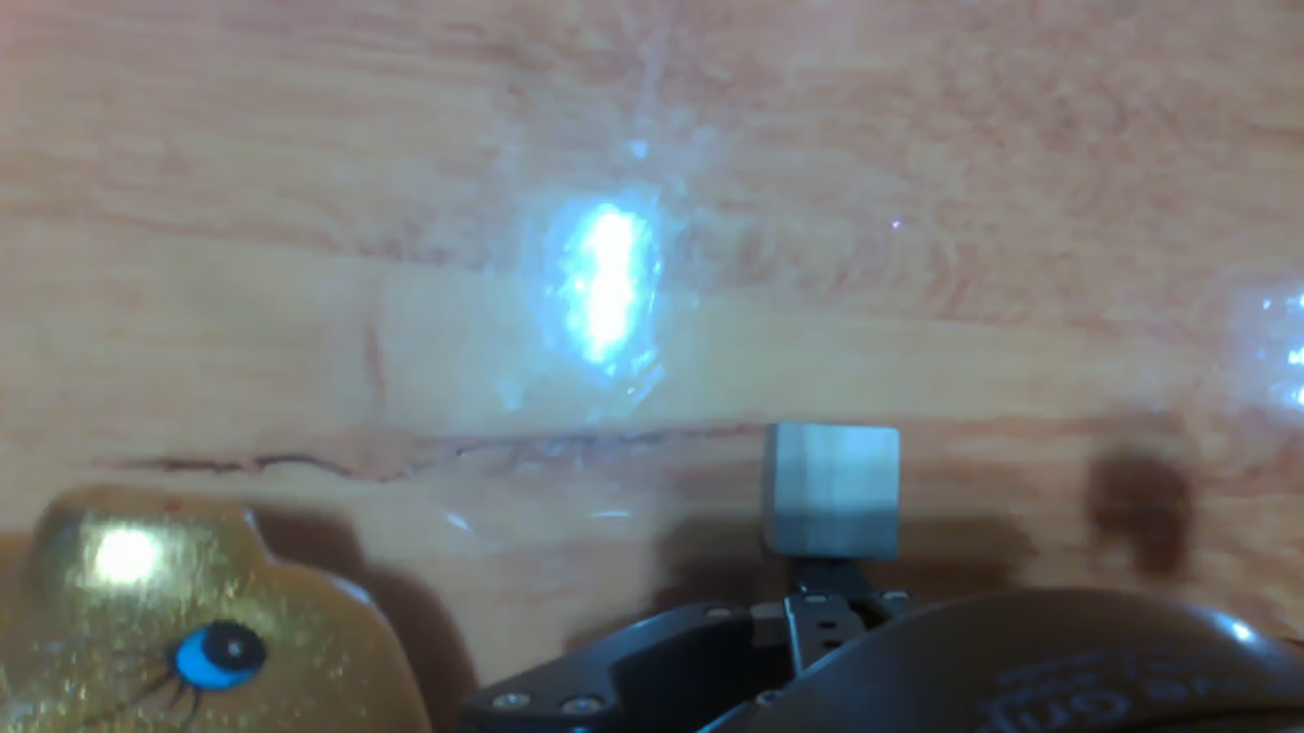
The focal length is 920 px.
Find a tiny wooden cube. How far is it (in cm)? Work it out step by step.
Pixel: (830, 461)
Edge pixels: (764, 488), (896, 494)
Size in pixels = √((896 - 764)² + (494 - 488)²) = 132 px
Physical size ≈ 2.9 cm
Depth = focal length · physical size / size in pixels = 920 · 2.9 / 132 = 20.2 cm
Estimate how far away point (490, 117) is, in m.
0.237
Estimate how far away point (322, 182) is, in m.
0.236
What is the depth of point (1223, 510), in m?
0.236
